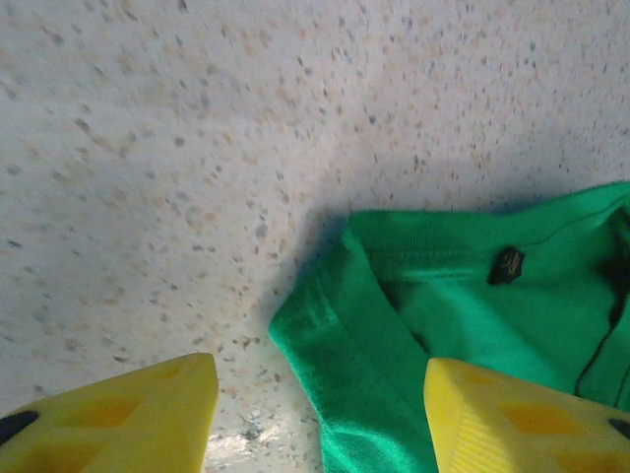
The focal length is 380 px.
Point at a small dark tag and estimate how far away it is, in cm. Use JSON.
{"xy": [506, 270], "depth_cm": 14.8}
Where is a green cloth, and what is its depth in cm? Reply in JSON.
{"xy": [401, 296], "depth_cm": 13.6}
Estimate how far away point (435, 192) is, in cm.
17.0
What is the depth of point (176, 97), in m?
0.115
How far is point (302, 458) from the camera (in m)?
0.149
